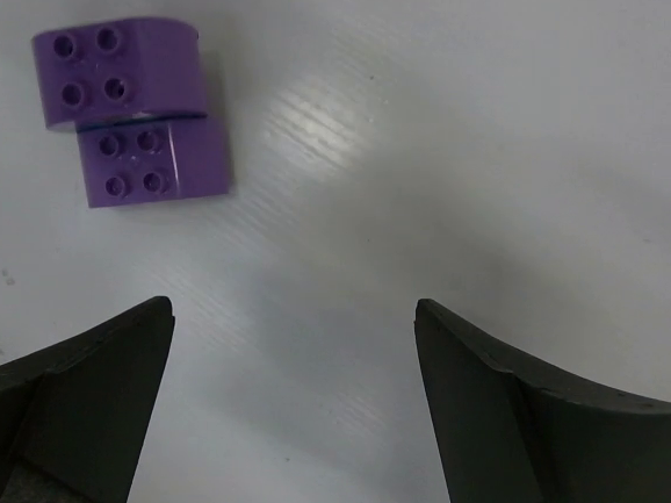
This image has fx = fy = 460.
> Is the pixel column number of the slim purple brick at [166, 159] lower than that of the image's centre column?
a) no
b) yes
b) yes
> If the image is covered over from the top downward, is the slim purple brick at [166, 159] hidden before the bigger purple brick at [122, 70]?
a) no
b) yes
a) no
